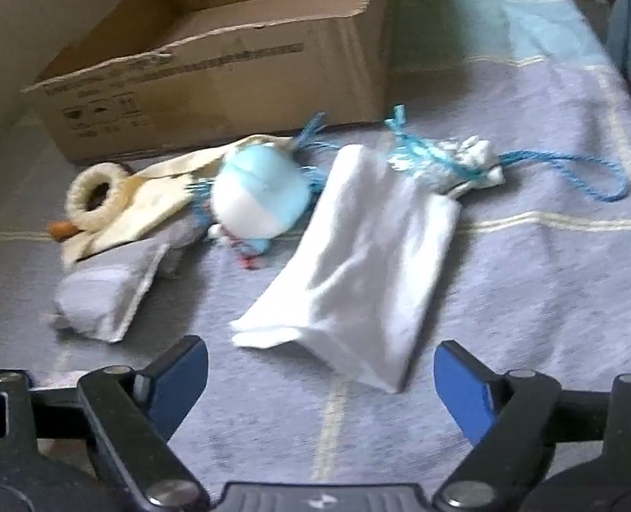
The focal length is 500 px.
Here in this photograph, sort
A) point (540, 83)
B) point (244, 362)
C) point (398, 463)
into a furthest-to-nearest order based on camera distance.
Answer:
point (540, 83), point (244, 362), point (398, 463)

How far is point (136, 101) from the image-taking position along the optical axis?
30.7 cm

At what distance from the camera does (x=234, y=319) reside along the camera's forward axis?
237 millimetres

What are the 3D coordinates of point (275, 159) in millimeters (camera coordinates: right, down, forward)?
(-19, -47, 240)

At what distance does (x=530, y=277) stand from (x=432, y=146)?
82 mm

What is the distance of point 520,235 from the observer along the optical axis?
220 millimetres

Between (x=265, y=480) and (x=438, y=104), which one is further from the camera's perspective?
(x=438, y=104)

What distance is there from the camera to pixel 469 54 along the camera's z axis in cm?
33.4

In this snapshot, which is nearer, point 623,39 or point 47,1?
point 47,1

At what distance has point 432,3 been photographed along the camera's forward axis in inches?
15.82

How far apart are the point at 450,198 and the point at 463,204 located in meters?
0.011

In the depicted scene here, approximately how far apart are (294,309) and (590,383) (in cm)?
12.0

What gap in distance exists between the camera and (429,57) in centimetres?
34.3

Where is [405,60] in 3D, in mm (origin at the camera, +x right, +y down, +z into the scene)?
(66, -144, 347)

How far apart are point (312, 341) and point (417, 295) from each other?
0.173ft

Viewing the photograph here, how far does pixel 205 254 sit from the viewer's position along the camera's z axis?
0.268 metres

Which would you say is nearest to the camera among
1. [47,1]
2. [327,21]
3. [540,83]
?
[327,21]

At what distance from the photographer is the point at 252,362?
0.219 m

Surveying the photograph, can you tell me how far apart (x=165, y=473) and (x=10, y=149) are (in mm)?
484

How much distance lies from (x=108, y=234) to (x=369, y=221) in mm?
155

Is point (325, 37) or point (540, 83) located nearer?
point (325, 37)

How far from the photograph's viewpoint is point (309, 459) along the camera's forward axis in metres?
0.184

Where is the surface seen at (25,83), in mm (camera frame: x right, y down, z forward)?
(-348, -202, 502)
